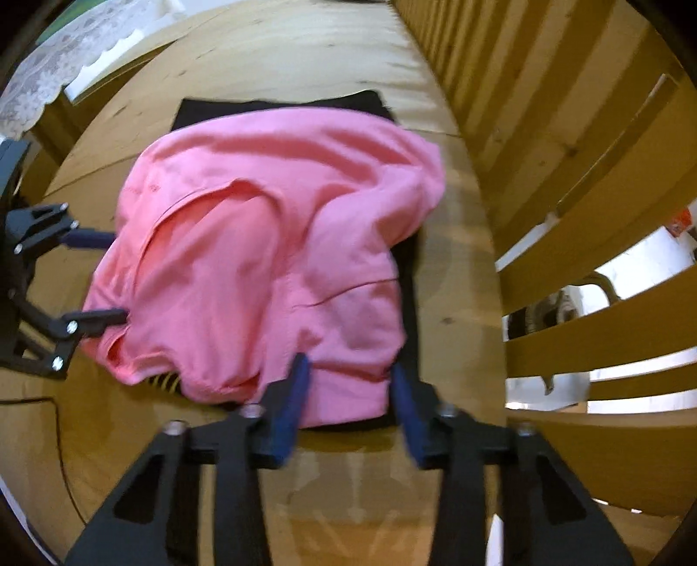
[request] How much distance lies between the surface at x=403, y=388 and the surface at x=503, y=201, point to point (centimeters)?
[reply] roughly 16.5cm
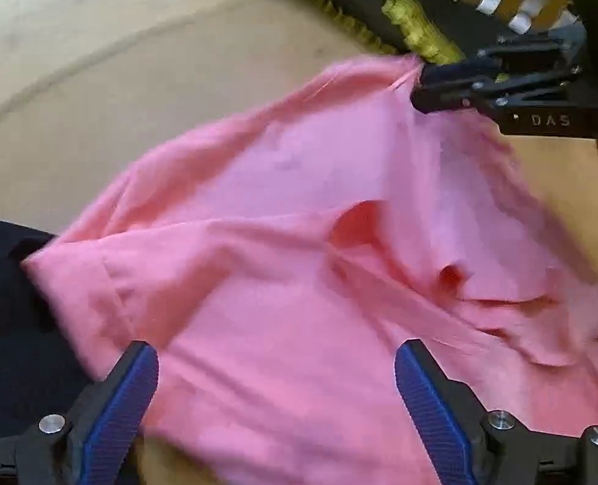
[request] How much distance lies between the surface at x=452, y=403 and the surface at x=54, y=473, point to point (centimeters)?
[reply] roughly 9.1cm
